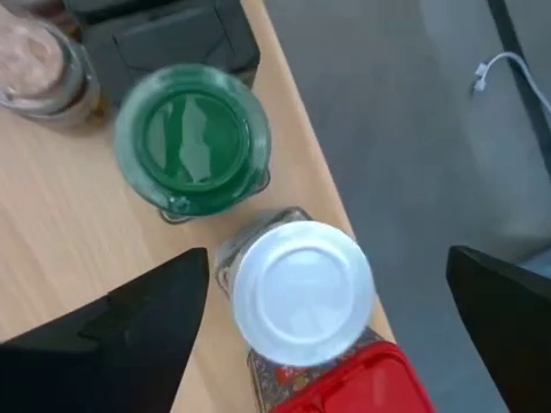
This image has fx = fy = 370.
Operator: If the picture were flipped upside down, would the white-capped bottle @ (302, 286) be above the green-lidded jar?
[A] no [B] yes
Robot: B
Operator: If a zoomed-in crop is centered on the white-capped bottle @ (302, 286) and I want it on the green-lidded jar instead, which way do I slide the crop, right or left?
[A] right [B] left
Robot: B
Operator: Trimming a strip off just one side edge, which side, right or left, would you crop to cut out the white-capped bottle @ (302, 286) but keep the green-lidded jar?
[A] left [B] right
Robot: B
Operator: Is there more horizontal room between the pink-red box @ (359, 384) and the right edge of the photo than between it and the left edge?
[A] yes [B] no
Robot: B
